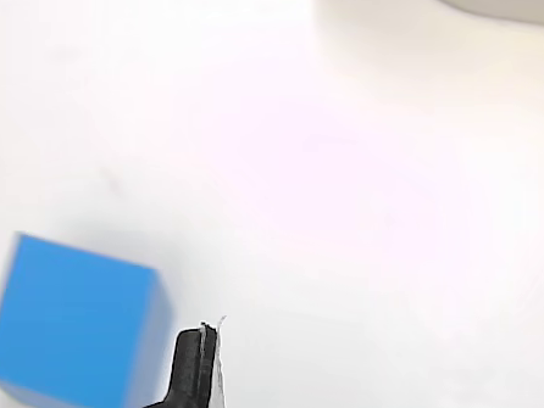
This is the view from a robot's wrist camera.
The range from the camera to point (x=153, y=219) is 323 millimeters.
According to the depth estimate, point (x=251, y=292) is 312 millimeters from the camera.
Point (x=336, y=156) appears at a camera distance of 335 millimeters.
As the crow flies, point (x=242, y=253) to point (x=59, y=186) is 79 millimeters.
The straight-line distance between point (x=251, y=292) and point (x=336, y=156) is 65 millimeters.
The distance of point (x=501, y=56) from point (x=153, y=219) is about 168 millimeters.
